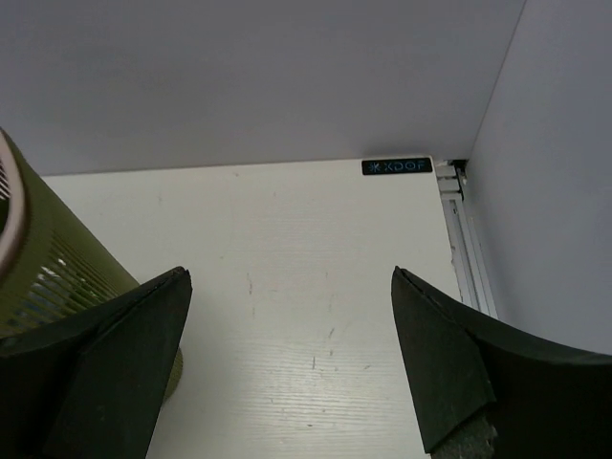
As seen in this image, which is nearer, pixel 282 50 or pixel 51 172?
pixel 282 50

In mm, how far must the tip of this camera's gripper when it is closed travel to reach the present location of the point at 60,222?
221

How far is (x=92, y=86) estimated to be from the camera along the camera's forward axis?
1.704ft

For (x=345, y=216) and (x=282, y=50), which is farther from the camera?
(x=345, y=216)

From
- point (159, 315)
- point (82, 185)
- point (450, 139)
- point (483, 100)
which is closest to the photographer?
point (159, 315)

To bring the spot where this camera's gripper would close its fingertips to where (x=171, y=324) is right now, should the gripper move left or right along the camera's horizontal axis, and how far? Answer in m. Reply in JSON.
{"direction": "left", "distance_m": 0.040}

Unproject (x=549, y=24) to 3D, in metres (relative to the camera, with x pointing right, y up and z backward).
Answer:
(0.241, 0.209, -0.367)

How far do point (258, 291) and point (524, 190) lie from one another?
352mm

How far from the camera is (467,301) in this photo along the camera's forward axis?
0.488 m

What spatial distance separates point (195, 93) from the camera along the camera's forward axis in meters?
0.525

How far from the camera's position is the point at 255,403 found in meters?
0.437

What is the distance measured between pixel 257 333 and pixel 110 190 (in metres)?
0.378

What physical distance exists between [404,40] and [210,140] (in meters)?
0.318

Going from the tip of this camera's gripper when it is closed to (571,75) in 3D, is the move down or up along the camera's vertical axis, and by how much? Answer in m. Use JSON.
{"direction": "up", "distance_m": 0.162}

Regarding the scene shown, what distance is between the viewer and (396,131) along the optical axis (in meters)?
0.573

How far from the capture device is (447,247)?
52.1cm

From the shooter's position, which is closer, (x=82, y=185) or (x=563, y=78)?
(x=563, y=78)

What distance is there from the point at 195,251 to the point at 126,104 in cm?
23.6

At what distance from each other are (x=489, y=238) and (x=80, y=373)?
552 millimetres

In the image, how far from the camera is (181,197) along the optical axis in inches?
24.36

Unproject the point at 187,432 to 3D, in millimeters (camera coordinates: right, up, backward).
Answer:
(-136, -228, -428)

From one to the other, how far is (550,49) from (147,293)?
435 mm

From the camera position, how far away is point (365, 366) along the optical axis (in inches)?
17.57

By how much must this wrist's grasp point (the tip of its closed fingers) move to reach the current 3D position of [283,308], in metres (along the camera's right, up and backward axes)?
(-0.024, -0.080, -0.348)

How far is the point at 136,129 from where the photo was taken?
58.2 cm

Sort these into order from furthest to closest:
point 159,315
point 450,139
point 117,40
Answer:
point 450,139 > point 117,40 > point 159,315

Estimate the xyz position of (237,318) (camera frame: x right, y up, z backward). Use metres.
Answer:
(-0.091, -0.111, -0.497)
